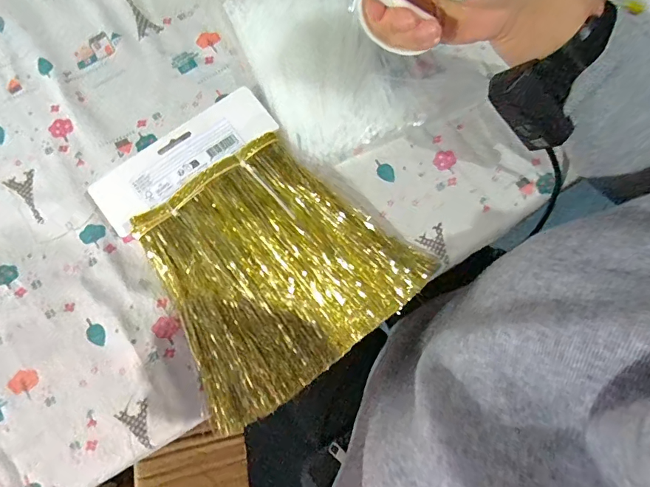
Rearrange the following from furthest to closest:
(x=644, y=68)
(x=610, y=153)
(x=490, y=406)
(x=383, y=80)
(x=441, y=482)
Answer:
(x=383, y=80) > (x=610, y=153) > (x=644, y=68) > (x=490, y=406) > (x=441, y=482)

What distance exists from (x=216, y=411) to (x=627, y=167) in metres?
0.373

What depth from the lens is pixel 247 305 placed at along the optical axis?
1.099ft

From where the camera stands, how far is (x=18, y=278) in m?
0.355

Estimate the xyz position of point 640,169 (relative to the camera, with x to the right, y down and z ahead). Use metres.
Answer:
(0.244, -0.057, 0.329)

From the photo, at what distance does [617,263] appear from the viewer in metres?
0.233

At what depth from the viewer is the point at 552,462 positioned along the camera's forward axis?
20.4 cm

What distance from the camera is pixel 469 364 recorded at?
0.254 m

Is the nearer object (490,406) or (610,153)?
(490,406)

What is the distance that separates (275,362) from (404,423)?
11.4cm

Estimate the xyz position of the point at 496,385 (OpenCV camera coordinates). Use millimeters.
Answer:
(96, 79, 237)

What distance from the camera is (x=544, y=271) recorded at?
0.842 ft

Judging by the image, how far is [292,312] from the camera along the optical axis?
0.335 metres

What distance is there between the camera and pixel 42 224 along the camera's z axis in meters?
0.368

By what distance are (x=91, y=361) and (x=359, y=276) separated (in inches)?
8.86

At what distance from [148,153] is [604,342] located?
352mm

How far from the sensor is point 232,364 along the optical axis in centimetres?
33.0

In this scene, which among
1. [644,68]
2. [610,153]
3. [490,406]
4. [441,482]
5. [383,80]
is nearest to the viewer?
[441,482]

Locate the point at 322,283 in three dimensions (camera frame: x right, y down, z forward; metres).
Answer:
(-0.002, 0.032, 0.339)

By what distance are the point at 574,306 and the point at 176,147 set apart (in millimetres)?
320

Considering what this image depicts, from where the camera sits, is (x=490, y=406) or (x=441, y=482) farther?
(x=490, y=406)

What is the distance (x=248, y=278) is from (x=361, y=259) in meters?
0.092

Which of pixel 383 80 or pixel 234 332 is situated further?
pixel 383 80
